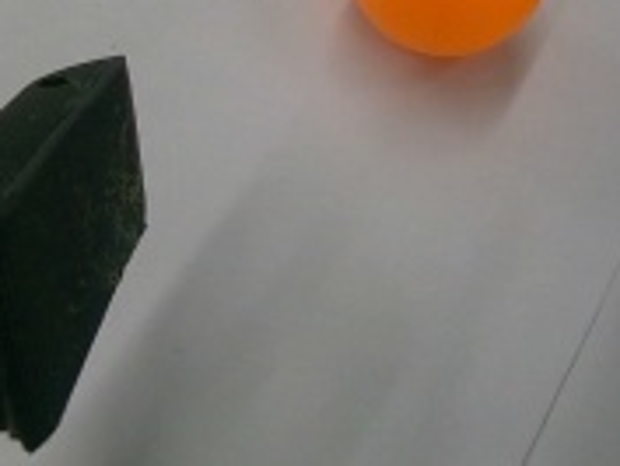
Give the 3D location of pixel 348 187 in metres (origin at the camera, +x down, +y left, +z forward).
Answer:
(-0.009, -0.008, 0.143)

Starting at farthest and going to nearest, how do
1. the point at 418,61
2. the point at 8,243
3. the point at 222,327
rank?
the point at 418,61 > the point at 222,327 > the point at 8,243

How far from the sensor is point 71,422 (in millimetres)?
123

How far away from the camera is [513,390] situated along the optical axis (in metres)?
0.132

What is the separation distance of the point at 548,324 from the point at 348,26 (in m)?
0.073

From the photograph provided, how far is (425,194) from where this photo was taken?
0.474ft

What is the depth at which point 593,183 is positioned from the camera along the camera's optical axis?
149 millimetres

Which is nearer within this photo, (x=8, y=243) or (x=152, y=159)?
(x=8, y=243)

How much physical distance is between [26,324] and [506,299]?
87 mm

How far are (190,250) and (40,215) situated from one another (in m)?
0.056

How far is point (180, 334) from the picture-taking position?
5.11 inches

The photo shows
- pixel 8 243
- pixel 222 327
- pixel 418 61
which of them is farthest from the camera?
pixel 418 61

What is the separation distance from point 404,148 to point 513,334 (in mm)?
41

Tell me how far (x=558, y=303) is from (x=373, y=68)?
0.195 feet

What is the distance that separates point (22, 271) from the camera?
7.8 cm

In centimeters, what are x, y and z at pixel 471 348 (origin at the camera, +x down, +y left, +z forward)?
(2.0, -2.9, 13.4)

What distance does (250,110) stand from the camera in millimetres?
148

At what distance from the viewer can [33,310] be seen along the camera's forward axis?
81mm

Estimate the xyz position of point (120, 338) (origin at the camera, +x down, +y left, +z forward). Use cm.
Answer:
(1.7, 3.1, 12.9)

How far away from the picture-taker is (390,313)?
0.442 ft

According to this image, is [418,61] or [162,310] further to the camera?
[418,61]

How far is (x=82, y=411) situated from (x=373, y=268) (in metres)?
0.053
